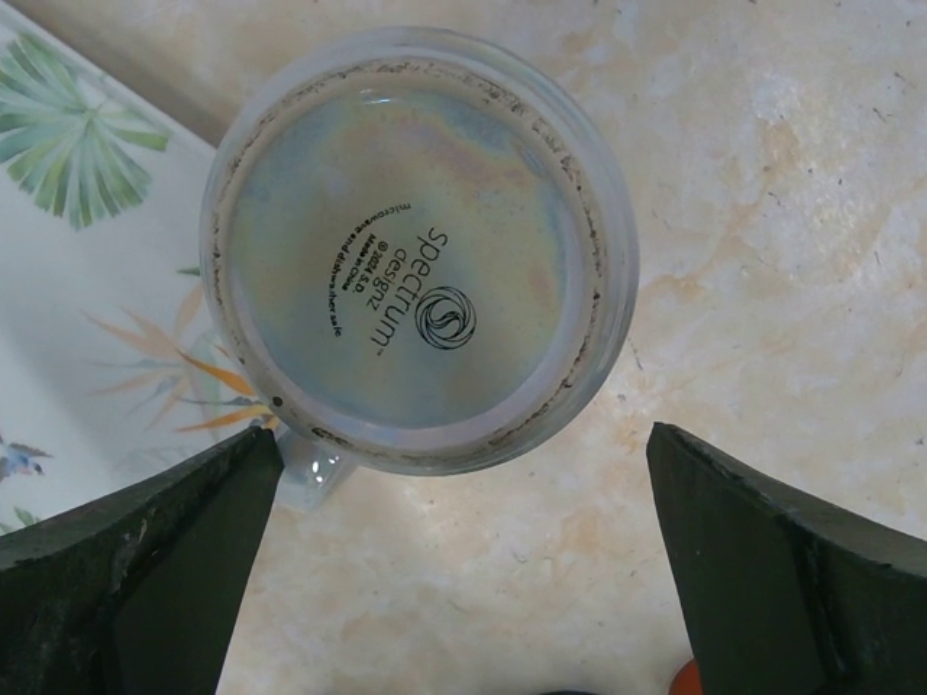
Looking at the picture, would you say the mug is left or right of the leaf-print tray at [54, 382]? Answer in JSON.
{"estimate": "right"}
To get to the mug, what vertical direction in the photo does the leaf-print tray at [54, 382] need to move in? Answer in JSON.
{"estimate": "up"}
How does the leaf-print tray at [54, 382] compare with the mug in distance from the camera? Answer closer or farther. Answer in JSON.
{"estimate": "farther"}
